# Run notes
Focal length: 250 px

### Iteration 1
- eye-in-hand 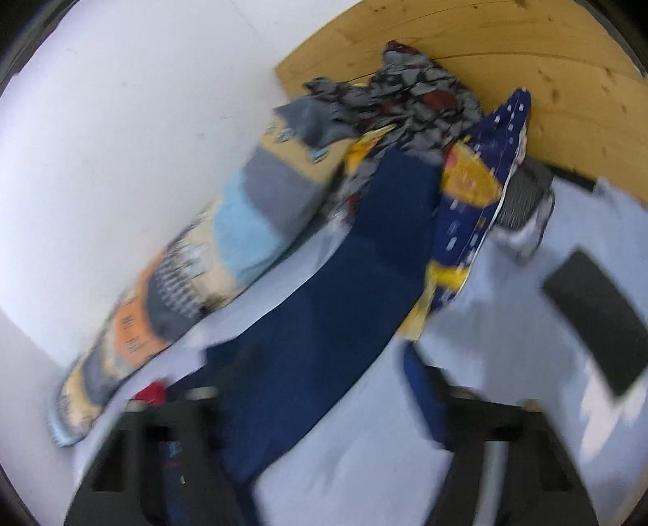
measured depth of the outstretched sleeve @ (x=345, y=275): 389 millimetres
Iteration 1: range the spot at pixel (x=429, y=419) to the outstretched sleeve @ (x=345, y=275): 322 millimetres
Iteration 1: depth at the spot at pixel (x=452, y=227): 287 millimetres

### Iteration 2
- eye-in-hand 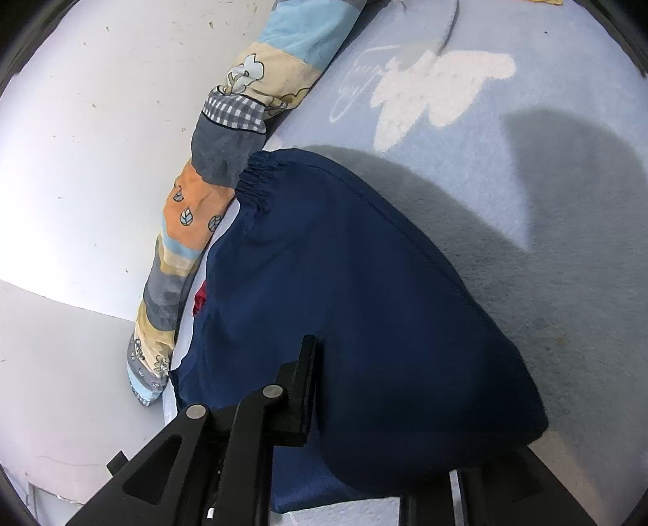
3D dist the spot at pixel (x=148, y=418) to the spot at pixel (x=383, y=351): 1232 millimetres
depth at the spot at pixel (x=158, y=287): 532 millimetres
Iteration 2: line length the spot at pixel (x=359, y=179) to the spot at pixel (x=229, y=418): 137 millimetres
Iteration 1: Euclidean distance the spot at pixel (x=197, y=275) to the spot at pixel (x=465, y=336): 503 millimetres
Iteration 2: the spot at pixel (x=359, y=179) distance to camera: 146 millimetres
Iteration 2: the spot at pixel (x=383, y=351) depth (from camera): 97 millimetres
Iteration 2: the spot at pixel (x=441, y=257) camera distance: 100 millimetres
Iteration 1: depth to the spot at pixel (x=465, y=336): 239 millimetres
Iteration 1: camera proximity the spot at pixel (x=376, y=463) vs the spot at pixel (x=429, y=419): the spot at pixel (x=429, y=419)
